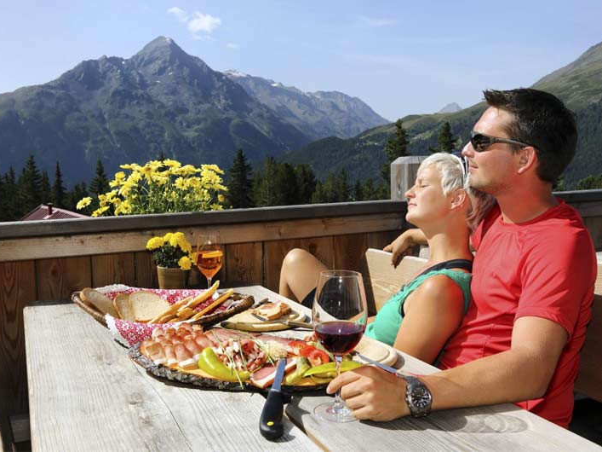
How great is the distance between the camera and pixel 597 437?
345 centimetres

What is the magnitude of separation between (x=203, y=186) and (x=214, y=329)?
1.85 metres

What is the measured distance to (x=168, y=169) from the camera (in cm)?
365

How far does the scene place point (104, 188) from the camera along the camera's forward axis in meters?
71.6

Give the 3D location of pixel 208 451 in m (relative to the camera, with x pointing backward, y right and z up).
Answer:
(-1.19, -0.18, -0.44)

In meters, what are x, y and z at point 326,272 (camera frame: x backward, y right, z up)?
(-1.49, 0.06, -0.11)

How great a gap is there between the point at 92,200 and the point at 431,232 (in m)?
2.57

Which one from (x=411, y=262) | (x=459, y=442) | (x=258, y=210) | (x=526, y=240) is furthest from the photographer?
(x=258, y=210)

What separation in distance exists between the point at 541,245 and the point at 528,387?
0.43 metres

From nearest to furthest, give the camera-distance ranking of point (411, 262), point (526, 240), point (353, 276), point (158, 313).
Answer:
point (353, 276)
point (526, 240)
point (158, 313)
point (411, 262)

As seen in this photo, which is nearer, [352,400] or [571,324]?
[352,400]

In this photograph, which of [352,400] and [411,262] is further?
[411,262]

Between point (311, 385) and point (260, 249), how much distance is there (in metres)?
2.09

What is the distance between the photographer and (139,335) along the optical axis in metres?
1.92

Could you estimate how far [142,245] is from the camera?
10.4 ft

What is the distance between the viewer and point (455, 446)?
1187 millimetres

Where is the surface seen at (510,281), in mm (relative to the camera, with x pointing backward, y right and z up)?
(-1862, 644, -172)

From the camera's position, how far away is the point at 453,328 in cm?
205

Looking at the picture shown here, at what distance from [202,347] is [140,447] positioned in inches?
17.2

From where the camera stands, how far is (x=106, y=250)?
3.11m

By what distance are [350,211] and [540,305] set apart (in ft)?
7.10

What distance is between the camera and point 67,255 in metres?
3.03

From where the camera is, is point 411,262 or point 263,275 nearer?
point 411,262
